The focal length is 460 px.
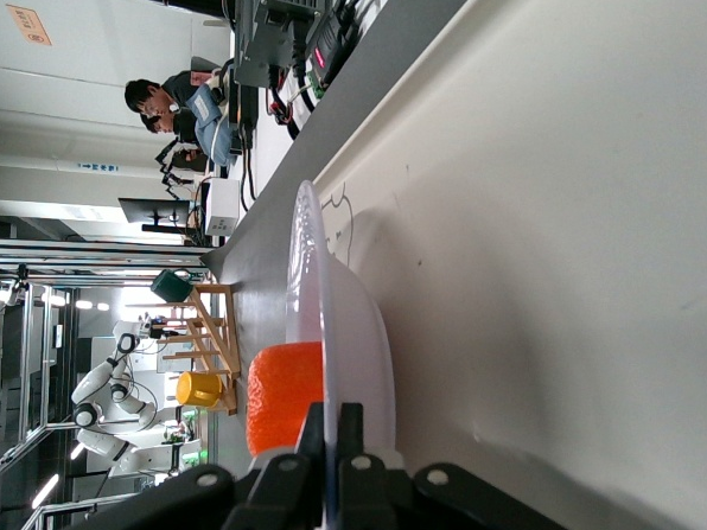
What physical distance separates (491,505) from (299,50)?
42.0 centimetres

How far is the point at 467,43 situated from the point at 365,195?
0.116 m

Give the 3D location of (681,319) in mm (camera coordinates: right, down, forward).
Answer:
(72, 12, 99)

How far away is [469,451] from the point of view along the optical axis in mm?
169

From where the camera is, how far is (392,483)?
0.114 metres

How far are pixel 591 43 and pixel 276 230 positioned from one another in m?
0.467

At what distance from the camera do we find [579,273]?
126 millimetres

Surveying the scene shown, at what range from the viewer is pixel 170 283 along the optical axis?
1.066 meters

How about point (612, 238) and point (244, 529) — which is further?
point (612, 238)

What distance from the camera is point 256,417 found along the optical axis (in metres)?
0.208

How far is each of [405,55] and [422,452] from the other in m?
0.198

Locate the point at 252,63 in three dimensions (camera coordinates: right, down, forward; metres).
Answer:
(-0.117, -0.232, 0.531)

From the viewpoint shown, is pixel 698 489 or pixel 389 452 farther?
pixel 389 452

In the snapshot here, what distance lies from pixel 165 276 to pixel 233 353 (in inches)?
10.94

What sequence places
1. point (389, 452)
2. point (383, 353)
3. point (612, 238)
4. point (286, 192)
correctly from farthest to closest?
point (286, 192) > point (383, 353) > point (389, 452) > point (612, 238)

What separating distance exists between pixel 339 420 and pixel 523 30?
140 mm

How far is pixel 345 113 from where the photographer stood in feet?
1.098

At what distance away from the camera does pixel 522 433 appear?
5.60 inches

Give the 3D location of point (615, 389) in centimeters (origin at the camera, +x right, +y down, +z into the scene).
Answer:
(6.5, 3.1, 11.2)

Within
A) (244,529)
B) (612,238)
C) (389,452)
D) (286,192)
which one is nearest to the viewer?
(244,529)

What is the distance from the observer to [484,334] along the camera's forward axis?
0.539ft

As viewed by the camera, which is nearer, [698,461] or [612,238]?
[698,461]

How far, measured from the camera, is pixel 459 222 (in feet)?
0.599
